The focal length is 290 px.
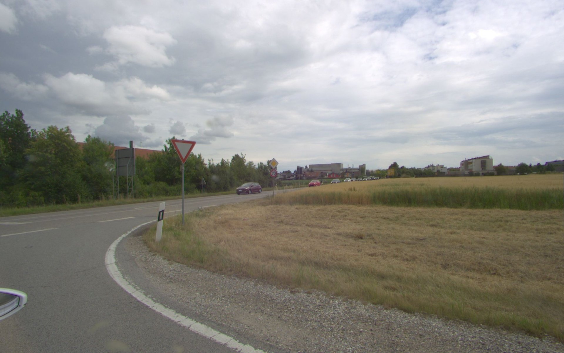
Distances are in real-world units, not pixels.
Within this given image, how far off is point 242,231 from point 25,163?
34.0 meters

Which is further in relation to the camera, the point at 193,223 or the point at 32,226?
the point at 32,226

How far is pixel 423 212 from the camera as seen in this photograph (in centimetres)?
1293

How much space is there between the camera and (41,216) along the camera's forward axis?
15346mm

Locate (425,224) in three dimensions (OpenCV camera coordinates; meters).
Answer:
(4.92, 1.41, 9.90)

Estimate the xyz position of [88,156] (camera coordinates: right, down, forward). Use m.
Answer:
(-22.62, -2.90, 33.59)

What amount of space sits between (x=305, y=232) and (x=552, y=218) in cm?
928

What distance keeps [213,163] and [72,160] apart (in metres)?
25.8

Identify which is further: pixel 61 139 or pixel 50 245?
pixel 61 139

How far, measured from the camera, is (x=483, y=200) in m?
14.6

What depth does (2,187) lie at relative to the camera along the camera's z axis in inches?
1131

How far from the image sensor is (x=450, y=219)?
36.5ft

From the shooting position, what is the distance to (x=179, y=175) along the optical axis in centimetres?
4153

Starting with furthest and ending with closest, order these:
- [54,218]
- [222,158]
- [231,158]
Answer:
[231,158], [222,158], [54,218]

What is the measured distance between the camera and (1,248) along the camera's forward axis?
681 centimetres

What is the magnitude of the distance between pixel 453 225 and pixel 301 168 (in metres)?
57.0

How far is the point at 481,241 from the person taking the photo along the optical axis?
23.6ft

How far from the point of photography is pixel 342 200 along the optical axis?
17047mm

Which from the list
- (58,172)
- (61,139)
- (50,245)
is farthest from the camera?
(58,172)

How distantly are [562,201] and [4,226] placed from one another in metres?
24.3

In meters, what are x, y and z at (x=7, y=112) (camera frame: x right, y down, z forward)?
(-29.28, -7.12, 30.68)

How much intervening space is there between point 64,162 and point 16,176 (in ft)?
21.4

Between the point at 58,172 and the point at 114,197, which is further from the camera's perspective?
the point at 58,172
